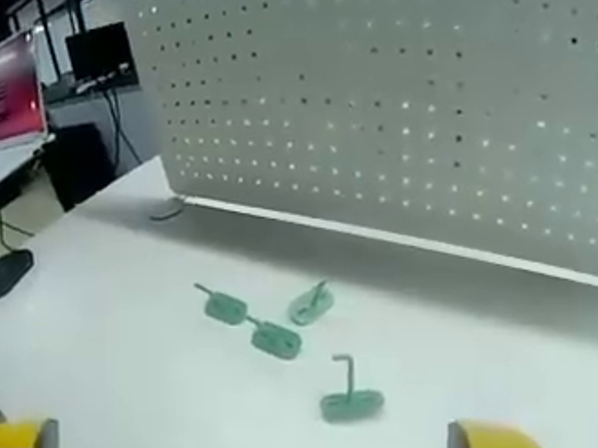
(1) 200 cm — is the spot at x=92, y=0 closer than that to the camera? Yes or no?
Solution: no
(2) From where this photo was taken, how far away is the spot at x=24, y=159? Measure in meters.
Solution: 0.581 m
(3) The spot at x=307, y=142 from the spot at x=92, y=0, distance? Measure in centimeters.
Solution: 551.5 cm
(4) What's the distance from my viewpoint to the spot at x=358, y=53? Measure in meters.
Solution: 0.328 m
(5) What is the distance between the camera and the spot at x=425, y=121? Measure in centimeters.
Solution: 33.4 cm
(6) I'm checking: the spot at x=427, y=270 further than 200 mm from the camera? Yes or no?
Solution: yes
